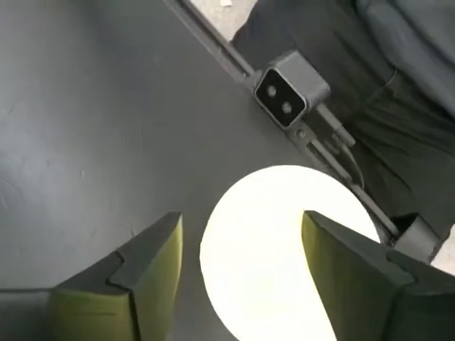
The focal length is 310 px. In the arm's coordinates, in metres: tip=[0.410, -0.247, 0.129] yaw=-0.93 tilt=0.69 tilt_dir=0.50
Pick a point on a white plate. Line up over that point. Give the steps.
White plate: at (284, 248)
Going straight down, the gripper lands at: (230, 238)
Gap right in the image ≈ 0.024 m
Gap up in the image ≈ -0.004 m
Image right, in the arm's axes = (cos(yaw), sin(yaw)) = (cos(-0.93), sin(-0.93)) = (0.598, -0.802)
Image up, in the arm's axes = (-sin(yaw), cos(yaw)) = (0.802, 0.598)
Move = gap right * image right + gap up * image up = 0.024 * (0.598, -0.802) + (-0.004) * (0.802, 0.598) = (0.011, -0.022) m
New position = tip + move = (0.410, -0.247) + (0.011, -0.022) = (0.421, -0.269) m
Length of the move = sqrt(0.011^2 + (-0.022)^2) = 0.025 m
Already lined up (within 0.02 m)? 0.025 >= 0.02, so no
